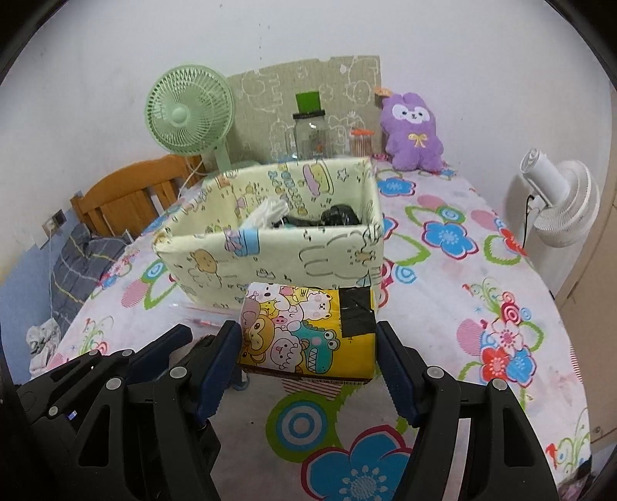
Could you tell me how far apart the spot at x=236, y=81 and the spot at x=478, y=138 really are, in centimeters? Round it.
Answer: 70 centimeters
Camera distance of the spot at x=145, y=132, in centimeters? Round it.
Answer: 59 centimeters
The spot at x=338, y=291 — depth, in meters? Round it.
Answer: 0.13 meters
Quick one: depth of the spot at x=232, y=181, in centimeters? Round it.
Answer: 29 centimeters
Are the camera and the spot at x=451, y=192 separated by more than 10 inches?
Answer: yes
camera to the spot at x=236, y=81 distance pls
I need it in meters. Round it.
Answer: 0.49 meters
